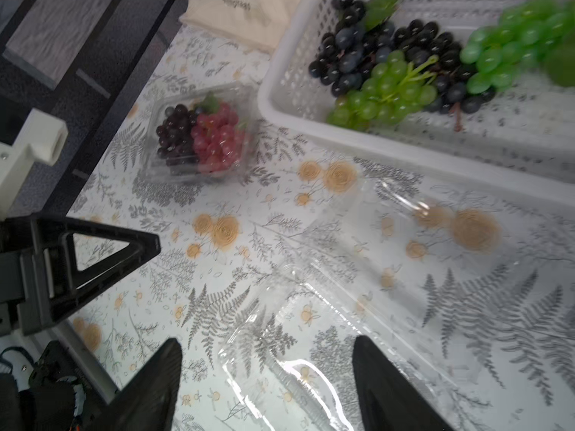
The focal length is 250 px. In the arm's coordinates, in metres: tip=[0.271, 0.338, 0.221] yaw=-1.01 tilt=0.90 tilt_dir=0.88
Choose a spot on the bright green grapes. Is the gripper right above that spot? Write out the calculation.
Bright green grapes: at (523, 35)
Where the gripper would land: (334, 327)
Gap right in the image ≈ 0.205 m
Gap up in the image ≈ 0.243 m
Image right, in the arm's axes = (cos(yaw), sin(yaw)) = (cos(-1.01), sin(-1.01)) = (0.532, -0.847)
Image up, in the arm's axes = (-sin(yaw), cos(yaw)) = (0.847, 0.532)
Move = gap right × image right + gap up × image up = 0.205 × (0.532, -0.847) + 0.243 × (0.847, 0.532) = (0.315, -0.044) m
Target = tip + move = (0.271, 0.338) + (0.315, -0.044) = (0.586, 0.294) m
Distance to move = √(0.315² + (-0.044)²) = 0.318 m
Lined up (within 0.02 m)? 0.318 ≥ 0.02, so no
